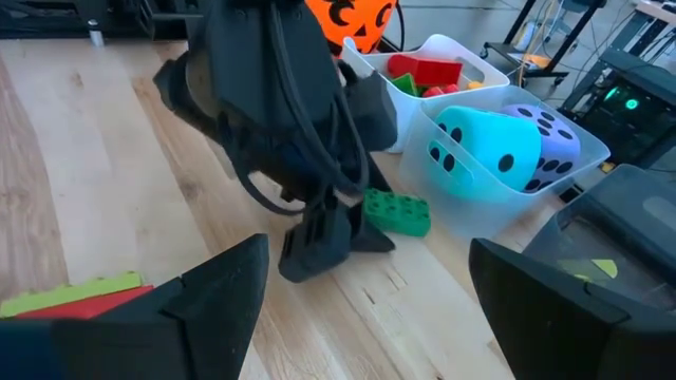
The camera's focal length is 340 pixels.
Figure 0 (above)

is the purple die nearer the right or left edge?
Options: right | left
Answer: right
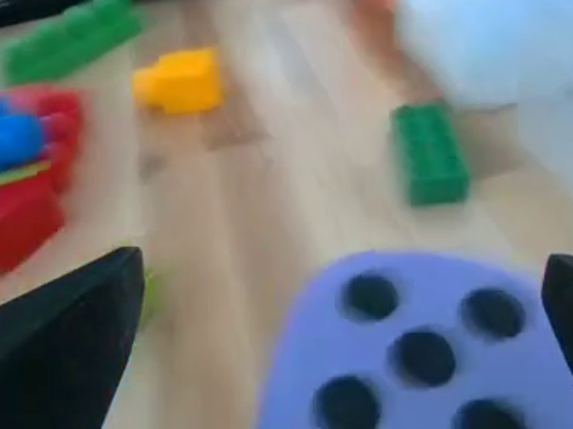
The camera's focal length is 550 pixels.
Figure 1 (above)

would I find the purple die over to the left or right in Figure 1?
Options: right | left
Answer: right
